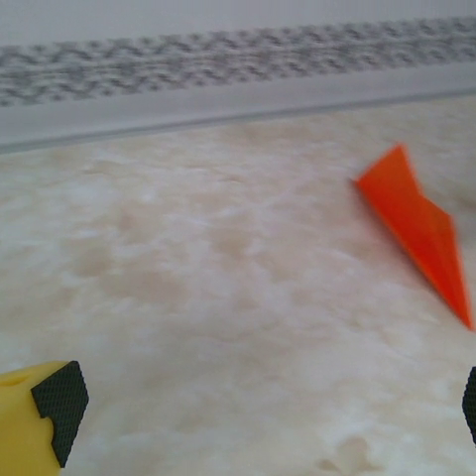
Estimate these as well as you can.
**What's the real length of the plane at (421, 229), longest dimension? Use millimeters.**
about 178 mm

